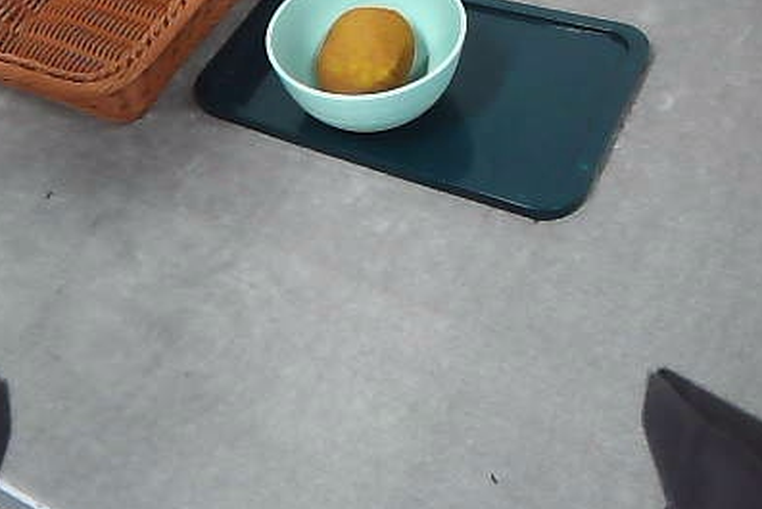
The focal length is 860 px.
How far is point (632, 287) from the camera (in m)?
0.451
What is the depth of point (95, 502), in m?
0.419
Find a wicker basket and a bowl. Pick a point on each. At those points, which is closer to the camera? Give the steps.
Wicker basket: pixel (31, 10), depth ~ 65.4 cm
Bowl: pixel (428, 2), depth ~ 54.0 cm
Compare the depths: 54.0 < 65.4
Answer: bowl
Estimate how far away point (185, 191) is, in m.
0.538
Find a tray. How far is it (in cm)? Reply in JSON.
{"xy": [517, 135], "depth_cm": 52.3}
